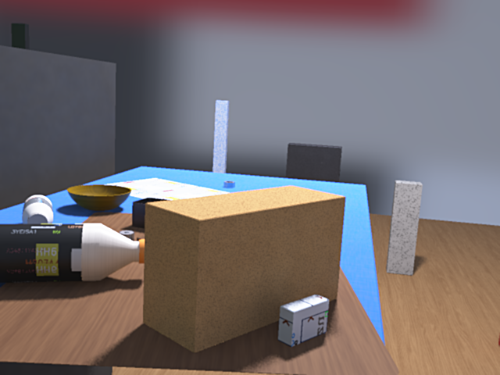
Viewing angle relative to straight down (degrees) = 80
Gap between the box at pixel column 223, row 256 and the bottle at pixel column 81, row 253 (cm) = 9.6
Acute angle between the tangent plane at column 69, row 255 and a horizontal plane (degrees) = 80
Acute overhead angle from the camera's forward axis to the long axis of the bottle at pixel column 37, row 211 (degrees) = 22
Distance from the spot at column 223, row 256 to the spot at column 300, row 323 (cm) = 10.2
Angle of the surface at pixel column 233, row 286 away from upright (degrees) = 0
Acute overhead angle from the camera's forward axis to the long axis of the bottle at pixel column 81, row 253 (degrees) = 77
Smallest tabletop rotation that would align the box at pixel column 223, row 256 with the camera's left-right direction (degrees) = 45
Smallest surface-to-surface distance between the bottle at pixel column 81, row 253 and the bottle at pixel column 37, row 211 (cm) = 15.6
